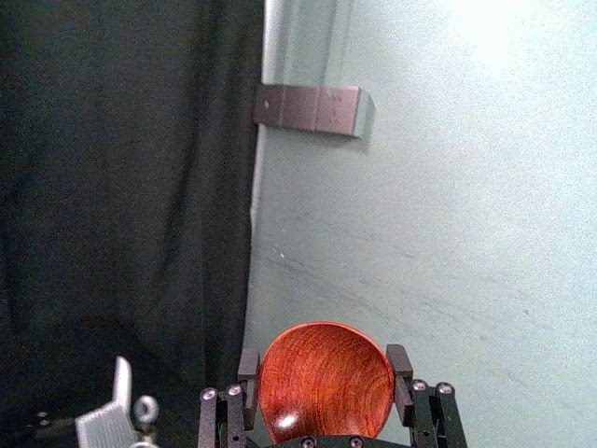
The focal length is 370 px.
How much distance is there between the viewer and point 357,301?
2.496ft

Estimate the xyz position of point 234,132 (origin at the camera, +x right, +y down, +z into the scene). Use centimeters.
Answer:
(-14.3, -20.9, 82.9)

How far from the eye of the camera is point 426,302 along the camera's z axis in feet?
2.205

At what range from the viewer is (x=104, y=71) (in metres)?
0.660

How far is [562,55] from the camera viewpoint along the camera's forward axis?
51.2 cm

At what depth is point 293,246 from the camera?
854 millimetres

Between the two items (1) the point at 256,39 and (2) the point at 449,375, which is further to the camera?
(1) the point at 256,39

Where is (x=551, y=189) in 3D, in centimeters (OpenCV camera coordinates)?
(37.5, -5.2, 53.8)

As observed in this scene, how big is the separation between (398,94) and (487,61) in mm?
148

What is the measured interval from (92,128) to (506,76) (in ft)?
2.346

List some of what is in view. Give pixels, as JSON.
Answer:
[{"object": "spoon bowl", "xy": [326, 383]}]

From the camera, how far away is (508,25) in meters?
0.547

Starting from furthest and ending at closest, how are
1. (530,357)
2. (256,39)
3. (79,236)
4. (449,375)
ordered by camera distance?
(256,39), (79,236), (449,375), (530,357)

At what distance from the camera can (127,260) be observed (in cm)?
81.0

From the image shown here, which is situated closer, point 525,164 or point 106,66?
point 525,164

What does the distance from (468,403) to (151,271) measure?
2.303 feet

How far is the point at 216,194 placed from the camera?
85.5cm

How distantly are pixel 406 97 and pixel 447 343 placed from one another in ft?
1.465
